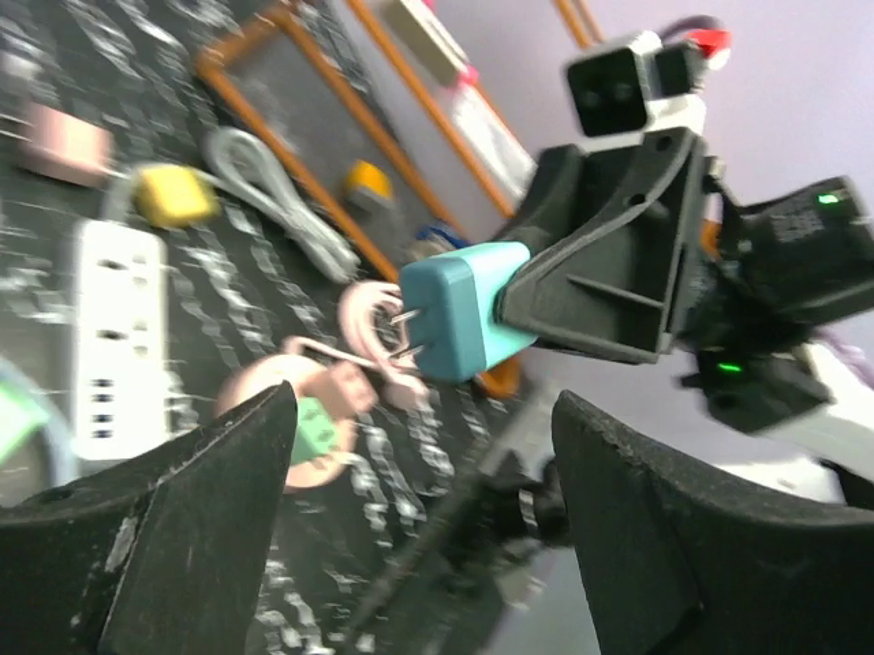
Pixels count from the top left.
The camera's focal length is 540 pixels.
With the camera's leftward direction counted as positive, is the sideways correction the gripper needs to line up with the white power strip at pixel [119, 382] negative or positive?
Positive.

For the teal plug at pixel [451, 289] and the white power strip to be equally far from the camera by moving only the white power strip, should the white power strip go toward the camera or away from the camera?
Toward the camera.

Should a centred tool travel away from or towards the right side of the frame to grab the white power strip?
Away from.

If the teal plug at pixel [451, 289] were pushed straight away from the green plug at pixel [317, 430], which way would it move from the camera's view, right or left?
Right.

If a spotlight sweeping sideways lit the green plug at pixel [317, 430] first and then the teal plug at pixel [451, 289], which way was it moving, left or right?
Right.

